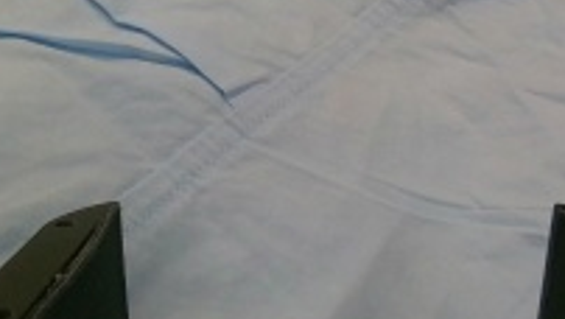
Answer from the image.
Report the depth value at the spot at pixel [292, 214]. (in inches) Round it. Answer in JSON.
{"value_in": 5}
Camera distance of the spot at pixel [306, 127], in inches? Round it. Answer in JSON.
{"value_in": 6}
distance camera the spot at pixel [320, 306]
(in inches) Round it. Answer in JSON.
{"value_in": 5}
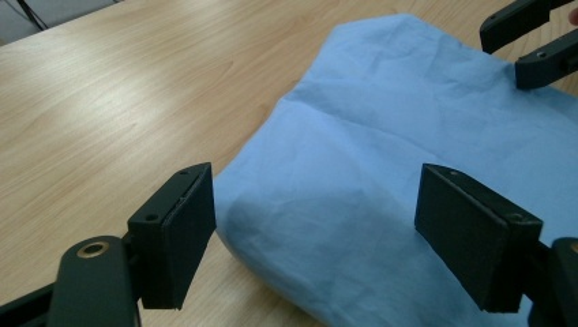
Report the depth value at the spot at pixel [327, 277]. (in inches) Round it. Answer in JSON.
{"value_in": 4}
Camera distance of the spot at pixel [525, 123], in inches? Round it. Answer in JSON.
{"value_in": 6}
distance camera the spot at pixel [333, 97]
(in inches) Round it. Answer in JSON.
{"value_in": 6}
